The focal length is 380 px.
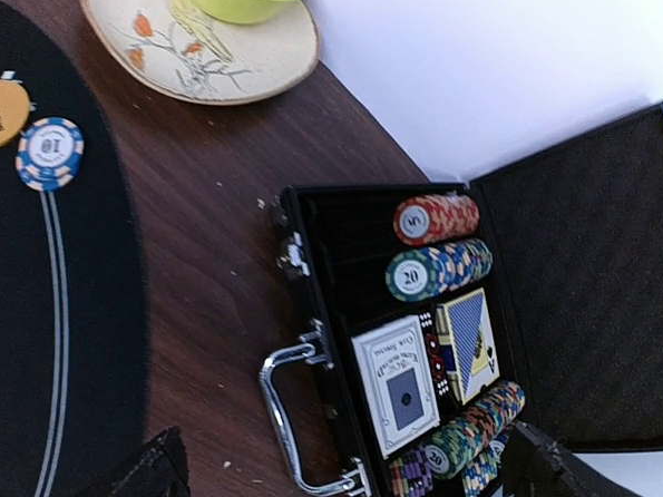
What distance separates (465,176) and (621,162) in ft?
0.523

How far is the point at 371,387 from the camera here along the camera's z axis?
0.783 feet

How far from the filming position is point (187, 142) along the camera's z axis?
237 mm

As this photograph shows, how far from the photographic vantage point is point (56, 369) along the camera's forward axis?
155mm

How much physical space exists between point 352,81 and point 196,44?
6.22 inches

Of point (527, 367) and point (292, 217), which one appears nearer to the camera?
point (292, 217)

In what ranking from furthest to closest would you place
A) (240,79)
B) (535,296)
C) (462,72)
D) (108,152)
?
1. (535,296)
2. (462,72)
3. (240,79)
4. (108,152)

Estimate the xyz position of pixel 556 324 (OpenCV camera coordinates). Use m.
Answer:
(0.213, 0.072, 0.309)

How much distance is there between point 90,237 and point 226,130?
4.82 inches

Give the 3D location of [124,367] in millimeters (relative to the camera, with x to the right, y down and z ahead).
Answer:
(-113, 64, 178)

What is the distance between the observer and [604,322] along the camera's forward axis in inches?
10.72

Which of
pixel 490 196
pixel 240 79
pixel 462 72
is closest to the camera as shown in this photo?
pixel 240 79

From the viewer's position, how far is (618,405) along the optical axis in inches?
10.29

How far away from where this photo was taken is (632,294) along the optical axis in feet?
0.820

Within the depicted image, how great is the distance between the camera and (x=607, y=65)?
0.219 metres

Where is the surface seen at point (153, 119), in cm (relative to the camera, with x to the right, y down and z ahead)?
(-12.0, -8.6, 22.5)

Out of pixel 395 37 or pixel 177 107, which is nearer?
pixel 177 107

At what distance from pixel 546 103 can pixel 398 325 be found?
8.92 inches

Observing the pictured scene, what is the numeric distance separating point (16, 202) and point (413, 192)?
0.289m

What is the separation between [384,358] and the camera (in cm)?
24.8

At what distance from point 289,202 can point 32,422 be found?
20.0 centimetres

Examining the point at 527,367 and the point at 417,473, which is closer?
the point at 417,473

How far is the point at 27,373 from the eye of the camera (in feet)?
0.476
